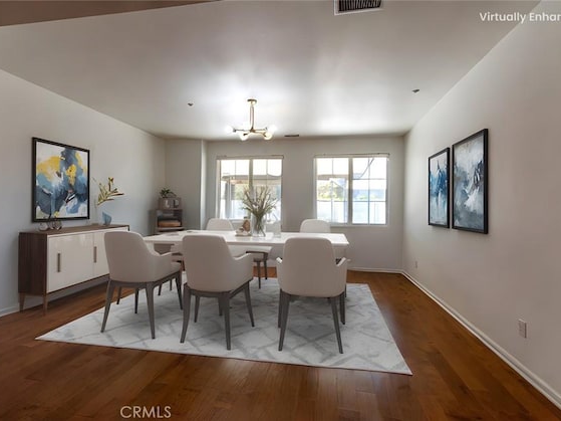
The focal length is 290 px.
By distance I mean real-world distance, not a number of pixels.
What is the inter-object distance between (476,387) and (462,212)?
5.33 ft

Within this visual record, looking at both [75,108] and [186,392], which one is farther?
[75,108]

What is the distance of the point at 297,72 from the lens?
9.17 feet

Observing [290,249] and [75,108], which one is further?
[75,108]

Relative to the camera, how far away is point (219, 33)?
7.10 feet

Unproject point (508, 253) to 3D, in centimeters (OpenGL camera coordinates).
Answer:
(170, -32, -220)

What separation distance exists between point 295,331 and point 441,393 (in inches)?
48.2

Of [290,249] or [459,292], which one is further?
[459,292]

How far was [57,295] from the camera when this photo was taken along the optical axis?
348 centimetres

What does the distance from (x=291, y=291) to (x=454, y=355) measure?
1.34 m

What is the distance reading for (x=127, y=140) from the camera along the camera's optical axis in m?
4.75

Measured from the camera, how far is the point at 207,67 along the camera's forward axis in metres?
2.70

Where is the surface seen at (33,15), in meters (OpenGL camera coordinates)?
(-1.36, 1.07, -1.56)

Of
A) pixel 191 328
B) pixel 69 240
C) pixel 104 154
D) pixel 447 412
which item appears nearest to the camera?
pixel 447 412

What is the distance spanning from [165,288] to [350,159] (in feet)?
12.8

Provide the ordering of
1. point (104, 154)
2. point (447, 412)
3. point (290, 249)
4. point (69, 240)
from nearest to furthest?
point (447, 412), point (290, 249), point (69, 240), point (104, 154)

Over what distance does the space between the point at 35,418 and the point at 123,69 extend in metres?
2.76

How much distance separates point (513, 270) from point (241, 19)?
2.64 m

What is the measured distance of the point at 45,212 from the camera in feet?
10.9

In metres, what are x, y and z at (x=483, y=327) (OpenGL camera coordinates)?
(1.75, -1.00, -2.54)

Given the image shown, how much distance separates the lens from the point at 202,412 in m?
1.59

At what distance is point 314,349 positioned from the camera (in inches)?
92.1

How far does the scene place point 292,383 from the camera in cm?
188
